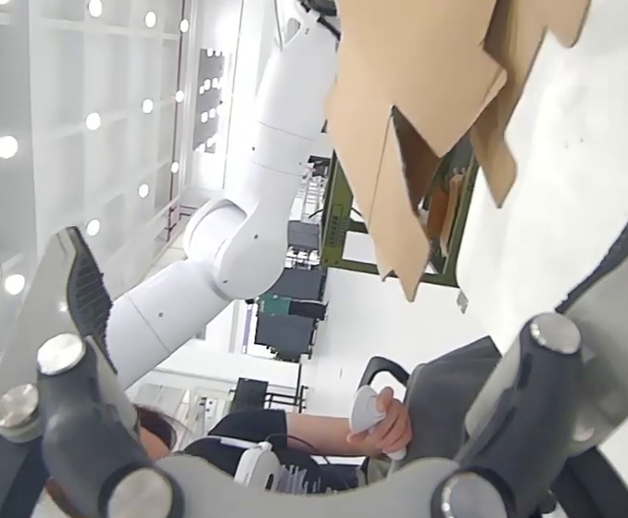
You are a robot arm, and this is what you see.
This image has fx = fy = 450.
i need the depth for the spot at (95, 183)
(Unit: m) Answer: Around 5.668 m.
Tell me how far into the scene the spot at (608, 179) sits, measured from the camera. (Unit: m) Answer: Its depth is about 0.339 m.
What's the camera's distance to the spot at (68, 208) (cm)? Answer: The camera is 533.2 cm from the spot at (68, 208).
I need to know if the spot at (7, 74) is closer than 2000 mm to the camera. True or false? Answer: False.
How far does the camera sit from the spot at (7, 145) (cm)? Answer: Looks like 440.5 cm.
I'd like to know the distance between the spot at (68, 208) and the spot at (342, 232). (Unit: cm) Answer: 530.5 cm
